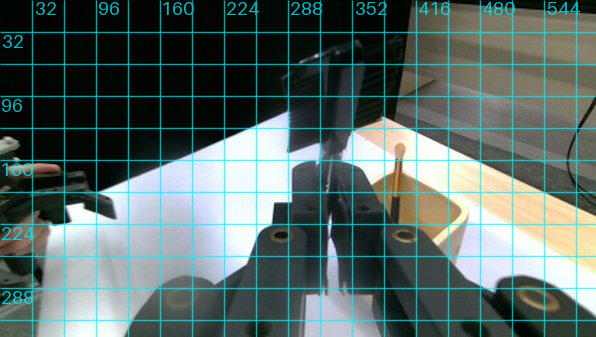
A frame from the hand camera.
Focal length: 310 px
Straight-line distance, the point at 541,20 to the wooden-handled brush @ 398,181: 123.9 centimeters.
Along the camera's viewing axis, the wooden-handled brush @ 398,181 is 27.7 centimeters out.
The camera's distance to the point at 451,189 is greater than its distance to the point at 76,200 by 11.4 centimeters.
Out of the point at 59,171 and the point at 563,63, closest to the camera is the point at 59,171.
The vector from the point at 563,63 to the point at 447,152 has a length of 98.6 centimeters.
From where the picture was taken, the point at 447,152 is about 49.1 centimeters away.
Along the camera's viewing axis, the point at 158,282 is 35.8 centimeters out.
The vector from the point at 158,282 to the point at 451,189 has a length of 40.3 centimeters.
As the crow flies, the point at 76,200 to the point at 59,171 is 4.1 centimeters.
